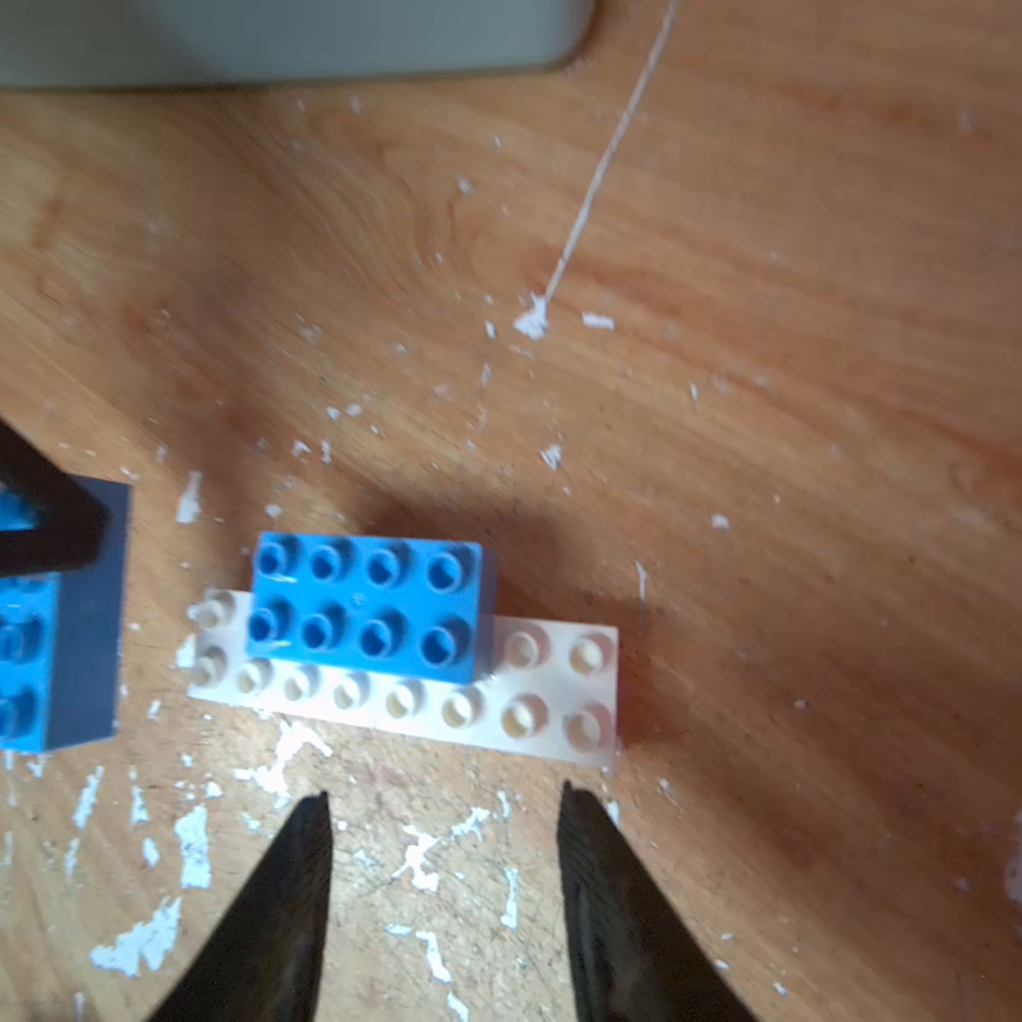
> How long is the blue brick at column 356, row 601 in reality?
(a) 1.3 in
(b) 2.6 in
(b)
